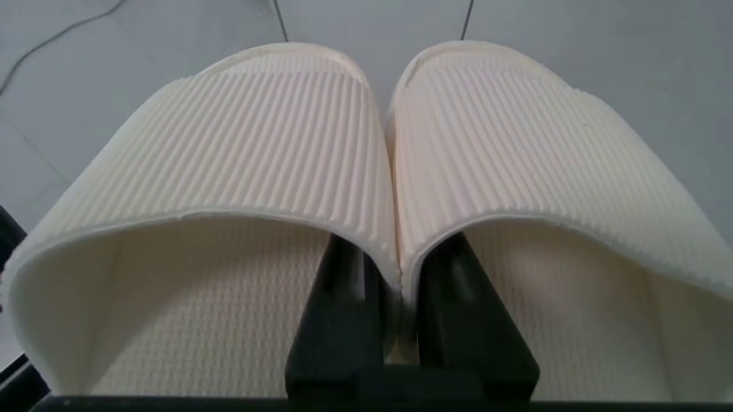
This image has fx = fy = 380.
closest to lens, the point at x=497, y=65 or the point at x=566, y=21:
the point at x=497, y=65
closest to lens, the point at x=619, y=82 or the point at x=716, y=87:
the point at x=716, y=87
3D distance between the point at x=497, y=65 and the point at x=716, y=87:
17 cm
the point at x=683, y=76 z-depth:
23 cm
camera-to-point at x=703, y=152 distance:
25 cm
distance the point at x=619, y=82 to the point at x=578, y=29:
5 cm
the point at x=578, y=29 z-depth:
25 cm
